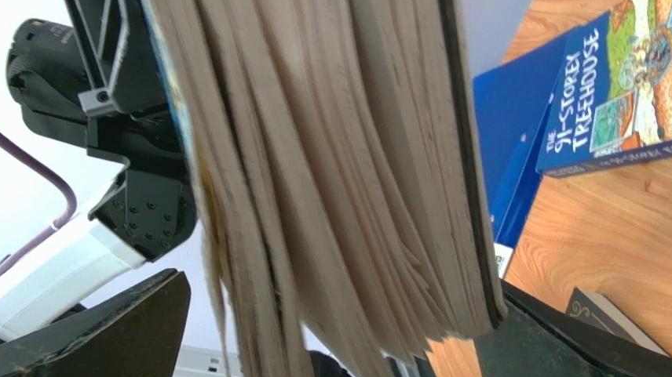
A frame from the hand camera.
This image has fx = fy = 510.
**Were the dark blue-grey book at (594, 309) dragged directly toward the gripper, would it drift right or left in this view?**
left

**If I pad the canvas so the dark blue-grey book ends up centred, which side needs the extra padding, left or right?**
right

